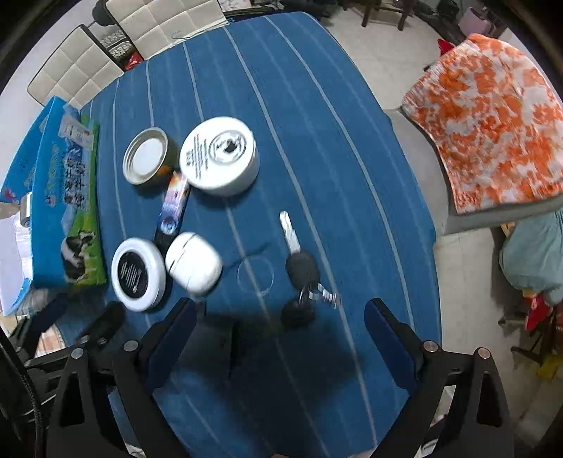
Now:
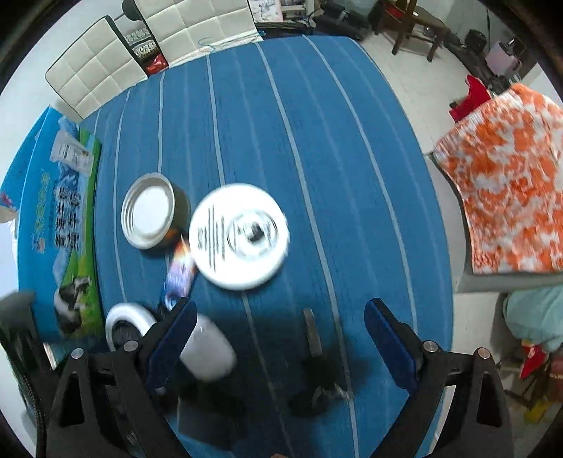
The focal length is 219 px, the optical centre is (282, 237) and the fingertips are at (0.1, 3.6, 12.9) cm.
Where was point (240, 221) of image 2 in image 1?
[218, 141]
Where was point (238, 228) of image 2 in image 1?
[216, 146]
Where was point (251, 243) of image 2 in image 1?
[226, 153]
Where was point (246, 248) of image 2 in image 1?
[223, 156]
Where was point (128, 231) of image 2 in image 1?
[128, 175]
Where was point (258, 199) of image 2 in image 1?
[231, 124]
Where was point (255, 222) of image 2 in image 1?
[229, 138]
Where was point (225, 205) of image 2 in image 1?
[206, 132]
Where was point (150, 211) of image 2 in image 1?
[147, 155]
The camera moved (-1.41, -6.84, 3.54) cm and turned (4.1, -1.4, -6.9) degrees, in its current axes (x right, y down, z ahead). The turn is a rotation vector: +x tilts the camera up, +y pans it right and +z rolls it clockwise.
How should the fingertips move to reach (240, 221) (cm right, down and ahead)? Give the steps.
In image 1: (218, 141)
Lens distortion: too large to triangulate
Depth by eye ≈ 16.2 cm
Right of the camera = (x - centre x) × depth / focal length = (240 - 282) × 16.2 / 219 = -3.1 cm
Down from the camera = (y - centre y) × depth / focal length = (221 - 237) × 16.2 / 219 = -1.2 cm
From the fingertips = (right, down, depth) - fingertips = (-3.1, -1.2, 16.2) - (0.1, 3.6, 12.9) = (-3.2, -4.8, 3.3) cm
Between the fingers? no
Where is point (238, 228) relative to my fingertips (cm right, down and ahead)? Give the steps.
In image 1: (216, 146)
Lens distortion: too large to triangulate
Depth by eye ≈ 16.1 cm
Right of the camera = (x - centre x) × depth / focal length = (238 - 282) × 16.1 / 219 = -3.2 cm
Down from the camera = (y - centre y) × depth / focal length = (228 - 237) × 16.1 / 219 = -0.7 cm
From the fingertips = (right, down, depth) - fingertips = (-3.2, -0.7, 16.1) - (0.1, 3.6, 12.9) = (-3.3, -4.3, 3.2) cm
Between the fingers? no
